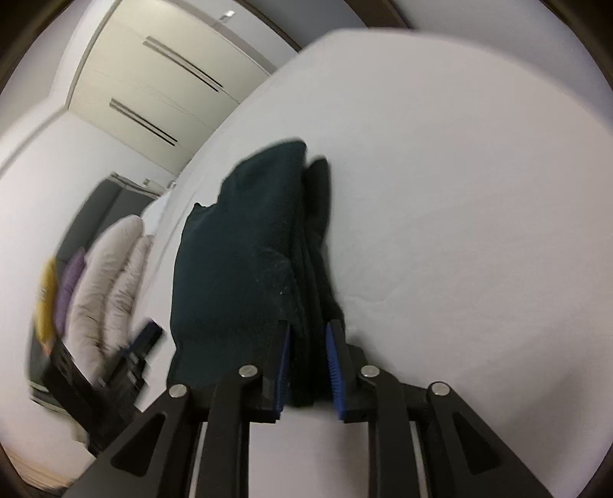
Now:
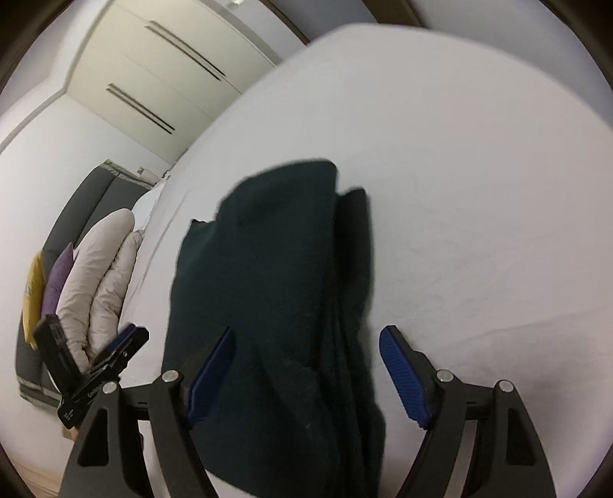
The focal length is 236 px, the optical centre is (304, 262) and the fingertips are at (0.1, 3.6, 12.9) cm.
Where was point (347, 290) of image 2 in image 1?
[314, 219]
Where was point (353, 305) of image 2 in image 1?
[320, 229]
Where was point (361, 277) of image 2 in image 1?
[321, 212]
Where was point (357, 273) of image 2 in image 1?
[318, 208]
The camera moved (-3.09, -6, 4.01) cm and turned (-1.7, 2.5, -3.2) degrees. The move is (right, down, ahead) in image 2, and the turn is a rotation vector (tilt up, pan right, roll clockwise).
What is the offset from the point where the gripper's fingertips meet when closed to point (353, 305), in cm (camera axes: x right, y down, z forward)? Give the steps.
In image 1: (320, 229)
Lens distortion: small
Without the rotation = (320, 229) rotated by (1.7, -2.5, 3.2) degrees = (312, 223)
Shift in y = 223 − 305 = -82 px
Pixels from centre = 223 − 262 = -39 px
Depth = (focal length × move down − pixels from centre × move ahead) / shift = (236 × (-6) − (-39) × 4.01) / (-82) = (-1416 − (-156.39)) / (-82) = -1259.61 / (-82) = 15.4 cm
Right of the camera = (x − centre x) × depth / focal length = (353 − 304) × 15.4 / 236 = 3.2 cm
Down from the camera = (y − centre y) × depth / focal length = (305 − 262) × 15.4 / 236 = 2.8 cm
From the fingertips = (right, down, depth) − fingertips = (3.2, 2.8, 15.4) − (0.1, 3.6, 12.9) = (3.1, -0.8, 2.5) cm
Would closing now pinch that exact spot? no
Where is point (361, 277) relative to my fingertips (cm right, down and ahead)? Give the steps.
In image 1: (321, 212)
Lens distortion: small
Without the rotation = (321, 212) rotated by (1.7, -2.5, 3.2) degrees = (314, 206)
Shift in y = 206 − 277 = -71 px
Pixels from centre = 206 − 262 = -56 px
Depth = (focal length × move down − pixels from centre × move ahead) / shift = (236 × (-6) − (-56) × 4.01) / (-71) = (-1416 − (-224.56)) / (-71) = -1191.44 / (-71) = 16.8 cm
Right of the camera = (x − centre x) × depth / focal length = (361 − 304) × 16.8 / 236 = 4.1 cm
Down from the camera = (y − centre y) × depth / focal length = (277 − 262) × 16.8 / 236 = 1.1 cm
From the fingertips = (right, down, depth) − fingertips = (4.1, 1.1, 16.8) − (0.1, 3.6, 12.9) = (4.0, -2.5, 3.9) cm
Would closing now pinch that exact spot? no
